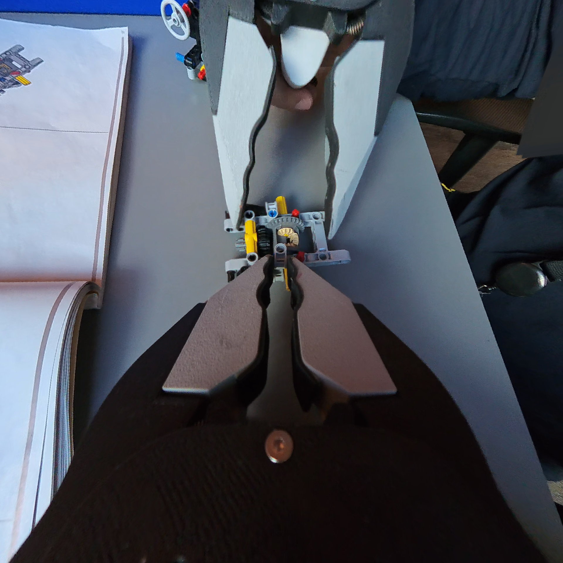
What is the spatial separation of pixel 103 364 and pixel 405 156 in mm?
312

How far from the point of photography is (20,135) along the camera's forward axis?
0.567 ft

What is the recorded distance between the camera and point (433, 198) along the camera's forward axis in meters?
0.231

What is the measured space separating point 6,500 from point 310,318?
152 mm

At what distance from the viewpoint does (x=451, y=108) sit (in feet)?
1.100

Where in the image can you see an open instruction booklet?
(54, 152)

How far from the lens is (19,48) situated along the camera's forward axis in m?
0.201

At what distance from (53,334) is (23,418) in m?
0.038

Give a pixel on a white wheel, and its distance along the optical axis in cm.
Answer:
[175,21], 18.9 cm

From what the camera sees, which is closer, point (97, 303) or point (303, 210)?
point (97, 303)

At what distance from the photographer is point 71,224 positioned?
0.156 metres

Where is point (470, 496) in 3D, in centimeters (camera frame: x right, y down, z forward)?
(3.6, 4.1, 4.5)

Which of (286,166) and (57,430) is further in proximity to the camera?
(286,166)

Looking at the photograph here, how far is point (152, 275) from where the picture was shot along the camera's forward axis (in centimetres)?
16.0

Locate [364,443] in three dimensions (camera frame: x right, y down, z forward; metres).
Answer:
(0.018, 0.035, 0.050)

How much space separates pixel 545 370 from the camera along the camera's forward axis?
19.8 centimetres

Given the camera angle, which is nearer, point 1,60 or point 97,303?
point 97,303

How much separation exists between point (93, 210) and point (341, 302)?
0.176 m

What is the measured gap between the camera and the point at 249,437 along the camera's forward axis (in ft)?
0.168

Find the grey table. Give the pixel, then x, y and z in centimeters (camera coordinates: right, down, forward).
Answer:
(167,182), at (-9.0, -7.8, 18.6)
